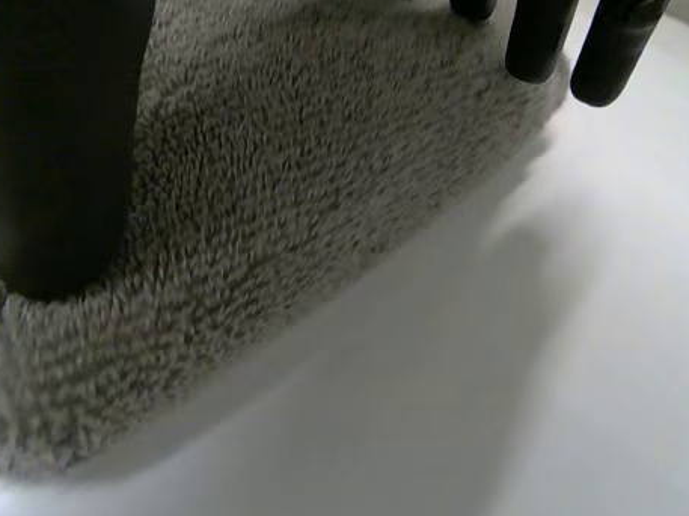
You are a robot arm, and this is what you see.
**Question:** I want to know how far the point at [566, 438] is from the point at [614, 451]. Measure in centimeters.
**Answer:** Roughly 1.2cm in a straight line.

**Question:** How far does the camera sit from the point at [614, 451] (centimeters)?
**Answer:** About 13.9cm from the camera.

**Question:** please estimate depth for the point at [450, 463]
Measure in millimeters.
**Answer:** About 130mm.

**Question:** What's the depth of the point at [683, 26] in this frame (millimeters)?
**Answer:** 534mm or so.

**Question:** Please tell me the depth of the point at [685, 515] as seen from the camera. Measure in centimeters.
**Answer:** About 13.1cm.

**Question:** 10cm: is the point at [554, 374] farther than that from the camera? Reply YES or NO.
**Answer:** YES

